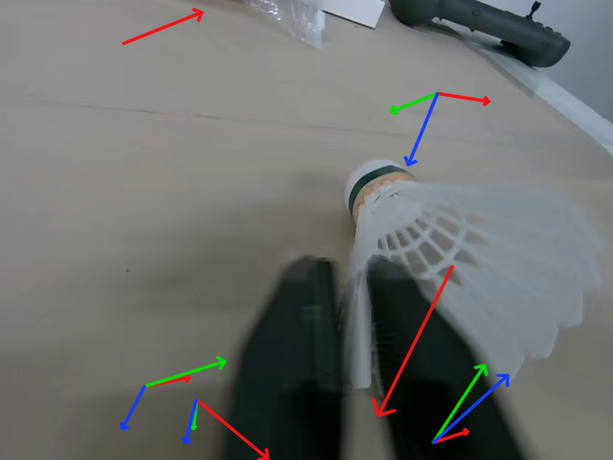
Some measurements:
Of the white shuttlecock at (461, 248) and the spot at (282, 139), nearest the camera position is the white shuttlecock at (461, 248).
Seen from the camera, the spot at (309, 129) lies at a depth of eighteen centimetres.
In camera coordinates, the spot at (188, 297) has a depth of ten centimetres.
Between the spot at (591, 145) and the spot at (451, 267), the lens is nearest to the spot at (451, 267).
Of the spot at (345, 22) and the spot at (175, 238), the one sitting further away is the spot at (345, 22).
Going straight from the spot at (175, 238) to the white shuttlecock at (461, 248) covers ten centimetres.
